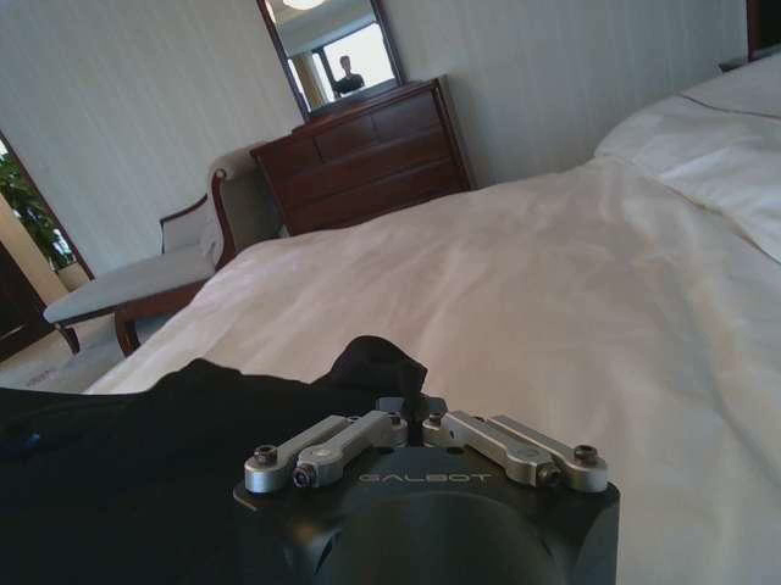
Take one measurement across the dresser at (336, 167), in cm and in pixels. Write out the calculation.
Real span ≈ 112.8 cm
Edge pixels: (270, 188), (454, 131)
Span in pixels = √((454 − 270)² + (188 − 131)²) = 193 px
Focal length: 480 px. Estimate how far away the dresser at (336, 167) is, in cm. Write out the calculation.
Distance = focal length × real span ÷ span in pixels = 480 × 112.8 ÷ 193 = 280.5 cm
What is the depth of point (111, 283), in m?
3.30
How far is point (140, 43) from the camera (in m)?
3.08
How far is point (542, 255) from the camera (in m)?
0.67
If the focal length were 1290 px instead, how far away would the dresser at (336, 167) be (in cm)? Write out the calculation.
Distance = focal length × real span ÷ span in pixels = 1290 × 112.8 ÷ 193 = 753.9 cm
